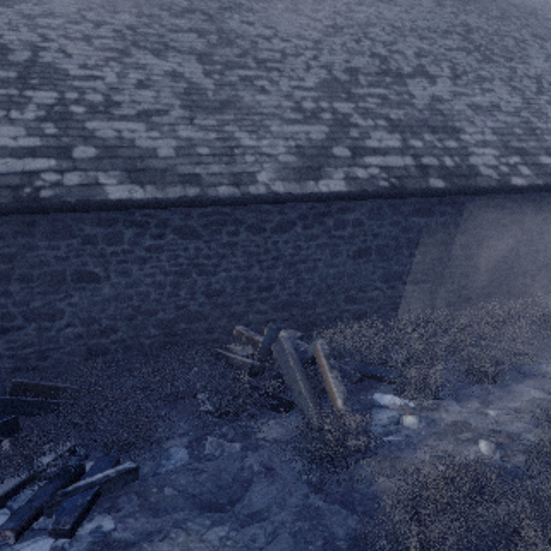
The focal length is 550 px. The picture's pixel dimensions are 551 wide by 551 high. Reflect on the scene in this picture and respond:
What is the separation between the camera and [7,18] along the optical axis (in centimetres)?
1106

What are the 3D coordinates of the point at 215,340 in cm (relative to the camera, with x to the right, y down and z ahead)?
(-96, 109, 963)

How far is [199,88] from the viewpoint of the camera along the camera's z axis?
35.7 ft

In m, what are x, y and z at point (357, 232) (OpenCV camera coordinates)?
(1.58, -0.81, 10.10)

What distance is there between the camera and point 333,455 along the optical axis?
611 centimetres

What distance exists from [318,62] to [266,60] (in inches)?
48.4

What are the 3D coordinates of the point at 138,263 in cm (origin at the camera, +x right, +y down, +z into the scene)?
(-210, -21, 903)

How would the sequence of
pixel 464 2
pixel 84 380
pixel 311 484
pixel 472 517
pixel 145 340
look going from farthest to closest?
1. pixel 464 2
2. pixel 145 340
3. pixel 84 380
4. pixel 311 484
5. pixel 472 517

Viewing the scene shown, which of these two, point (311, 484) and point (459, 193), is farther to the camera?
point (459, 193)

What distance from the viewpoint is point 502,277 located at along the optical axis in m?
11.3

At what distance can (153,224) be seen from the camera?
900cm

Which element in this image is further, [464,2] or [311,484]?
[464,2]

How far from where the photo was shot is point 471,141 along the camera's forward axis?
1146 cm

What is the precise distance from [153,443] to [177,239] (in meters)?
3.61

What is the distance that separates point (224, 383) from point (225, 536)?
307cm

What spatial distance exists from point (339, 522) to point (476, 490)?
1313 mm

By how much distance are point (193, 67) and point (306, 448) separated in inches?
326

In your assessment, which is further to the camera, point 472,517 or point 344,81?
point 344,81

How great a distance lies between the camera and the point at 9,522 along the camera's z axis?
539 centimetres

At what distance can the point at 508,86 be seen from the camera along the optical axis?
13328mm

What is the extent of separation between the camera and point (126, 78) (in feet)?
34.7

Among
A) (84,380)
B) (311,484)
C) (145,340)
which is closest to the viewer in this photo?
(311,484)

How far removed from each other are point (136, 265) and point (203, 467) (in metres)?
3.87
